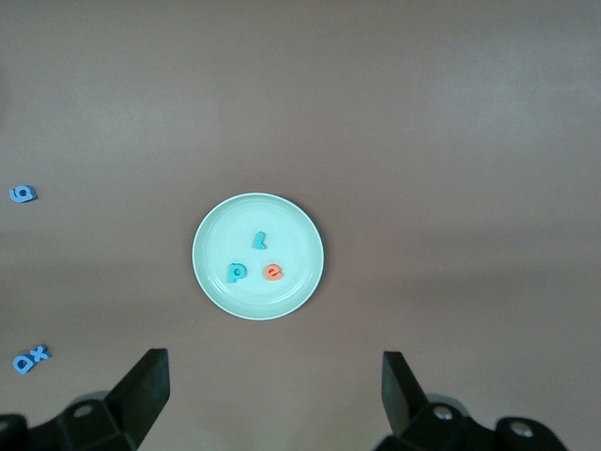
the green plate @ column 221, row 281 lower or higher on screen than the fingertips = Higher.
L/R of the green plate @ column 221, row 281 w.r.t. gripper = Left.
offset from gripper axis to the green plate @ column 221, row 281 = Left: 11.5 centimetres; down: 7.4 centimetres.
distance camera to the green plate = 57.5 centimetres.
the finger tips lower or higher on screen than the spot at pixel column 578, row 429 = Higher.
